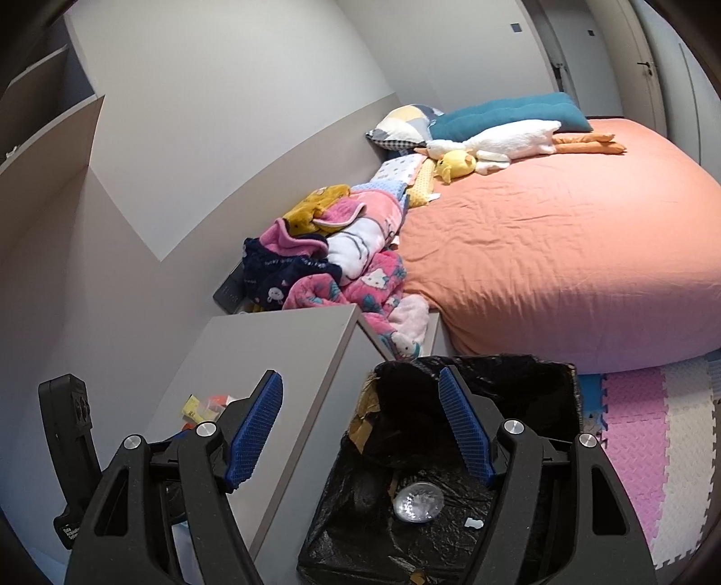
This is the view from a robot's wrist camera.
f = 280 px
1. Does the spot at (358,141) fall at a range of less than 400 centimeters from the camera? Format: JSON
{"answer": true}
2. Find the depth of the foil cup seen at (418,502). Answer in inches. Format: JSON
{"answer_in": 16}
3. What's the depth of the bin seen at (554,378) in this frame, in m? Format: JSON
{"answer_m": 0.28}
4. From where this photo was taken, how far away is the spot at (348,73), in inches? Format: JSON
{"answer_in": 56}
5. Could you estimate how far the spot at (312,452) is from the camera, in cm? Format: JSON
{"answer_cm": 32}
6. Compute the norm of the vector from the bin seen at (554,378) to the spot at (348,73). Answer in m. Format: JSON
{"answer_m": 2.07}
